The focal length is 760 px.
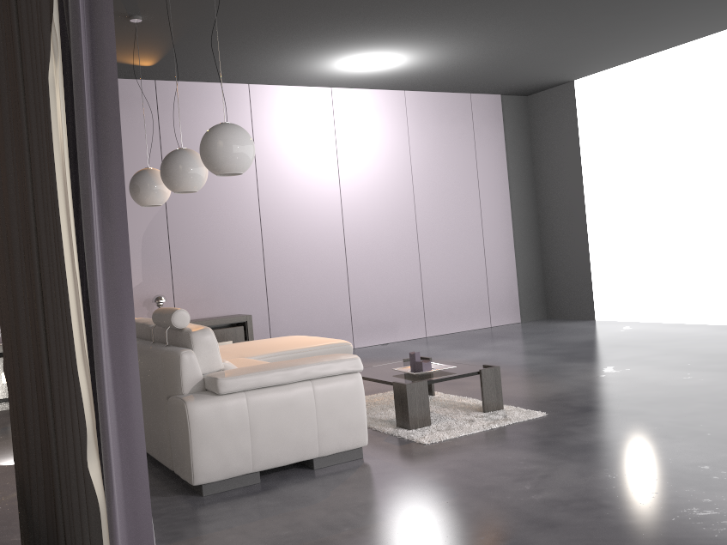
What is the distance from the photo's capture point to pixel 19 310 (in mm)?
2399

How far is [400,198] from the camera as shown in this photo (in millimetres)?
9071

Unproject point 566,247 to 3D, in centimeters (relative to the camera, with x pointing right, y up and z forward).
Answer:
(262, 32, 974)

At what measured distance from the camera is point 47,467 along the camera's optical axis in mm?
2203

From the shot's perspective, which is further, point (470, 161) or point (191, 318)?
point (470, 161)

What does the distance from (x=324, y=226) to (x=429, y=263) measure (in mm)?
1475

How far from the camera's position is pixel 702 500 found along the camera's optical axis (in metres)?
2.89

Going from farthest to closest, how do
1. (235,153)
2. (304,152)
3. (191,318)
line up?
(304,152) → (191,318) → (235,153)

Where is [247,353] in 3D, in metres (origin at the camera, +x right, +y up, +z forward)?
(-0.85, -0.59, 5.62)

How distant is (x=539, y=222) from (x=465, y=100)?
193 centimetres

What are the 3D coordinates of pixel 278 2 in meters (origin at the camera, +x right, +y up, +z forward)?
(-0.64, 2.03, 5.68)

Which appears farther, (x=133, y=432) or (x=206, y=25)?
(x=206, y=25)

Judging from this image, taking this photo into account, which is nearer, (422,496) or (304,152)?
(422,496)

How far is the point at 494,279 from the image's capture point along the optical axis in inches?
383

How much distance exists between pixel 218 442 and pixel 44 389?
1.63m

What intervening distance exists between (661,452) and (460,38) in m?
4.65

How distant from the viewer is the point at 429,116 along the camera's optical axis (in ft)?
30.5

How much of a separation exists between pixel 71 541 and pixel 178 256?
620 cm

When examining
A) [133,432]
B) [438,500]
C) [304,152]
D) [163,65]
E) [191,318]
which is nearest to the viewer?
[133,432]

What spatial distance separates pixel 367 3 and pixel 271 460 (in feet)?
12.3

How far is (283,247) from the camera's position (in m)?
8.32

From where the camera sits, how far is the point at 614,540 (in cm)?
260

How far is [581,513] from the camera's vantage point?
113 inches
